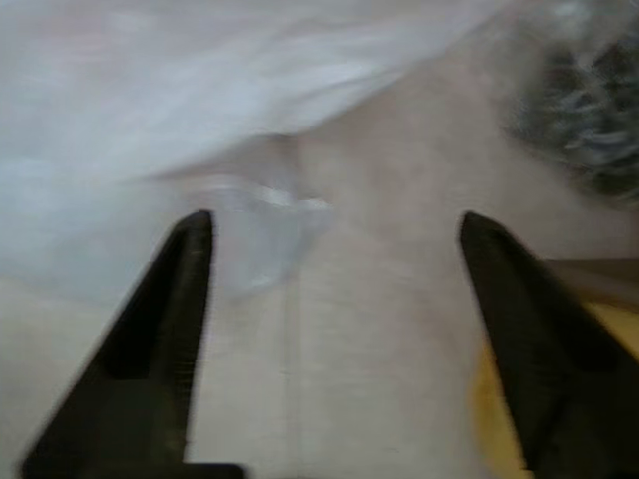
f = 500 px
Operator: What is the distance between pixel (440, 288) and the bag seen at (36, 82), measured point to point?
Robot: 33.1 cm
Operator: Compared with pixel (349, 188), is the bag seen at (36, 82) closer to the camera?
Robot: Yes
Operator: Between pixel (223, 194) and pixel (480, 398), what's the distance?
Robot: 28.2 cm
Operator: What's the distance to pixel (223, 194) from the camera position?
Robot: 30.3 cm
Operator: If you measured straight from pixel (424, 152) to pixel (215, 321) with a ruler, what would you get?
Robot: 22.1 cm
Operator: what depth is pixel (424, 152) at
Robot: 40.8 cm
Operator: Measure the straight-line distance from pixel (349, 188) to pixel (242, 242).
Robot: 11.1 cm
